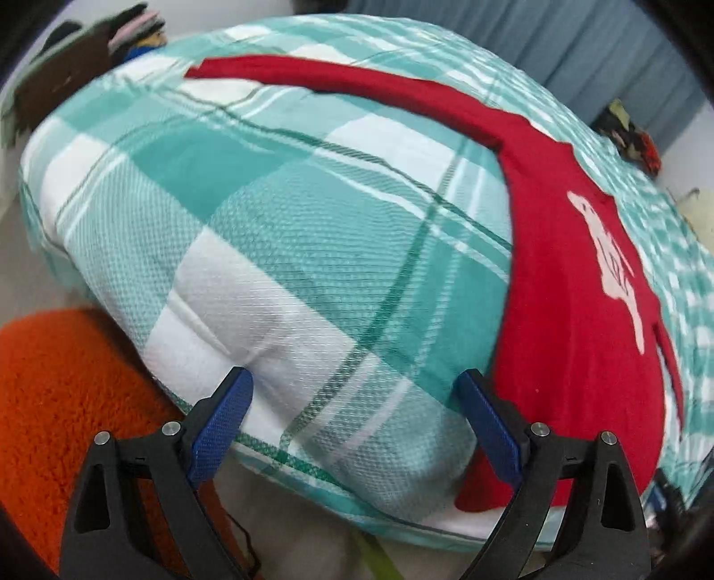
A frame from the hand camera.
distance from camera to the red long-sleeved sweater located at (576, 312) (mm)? 132mm
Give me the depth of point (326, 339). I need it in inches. 3.9in
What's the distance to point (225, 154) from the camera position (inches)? 4.9in
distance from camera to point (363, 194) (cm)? 13.4cm
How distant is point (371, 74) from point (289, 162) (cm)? 18.7cm
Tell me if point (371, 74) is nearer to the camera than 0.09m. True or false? False
